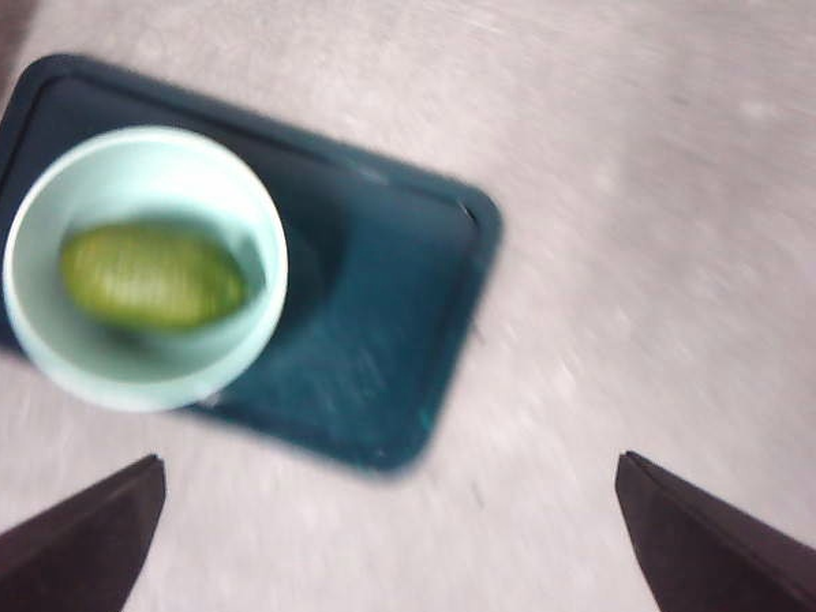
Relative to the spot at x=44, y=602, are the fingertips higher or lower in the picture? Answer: In the picture, the fingertips appear higher than the spot at x=44, y=602.
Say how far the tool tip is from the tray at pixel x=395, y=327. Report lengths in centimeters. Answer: Looks like 19 centimeters.
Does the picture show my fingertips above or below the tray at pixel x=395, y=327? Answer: The fingertips appear below the tray at pixel x=395, y=327 in the picture.
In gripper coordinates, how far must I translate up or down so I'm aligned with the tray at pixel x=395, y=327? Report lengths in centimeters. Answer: It's 4 centimeters down.
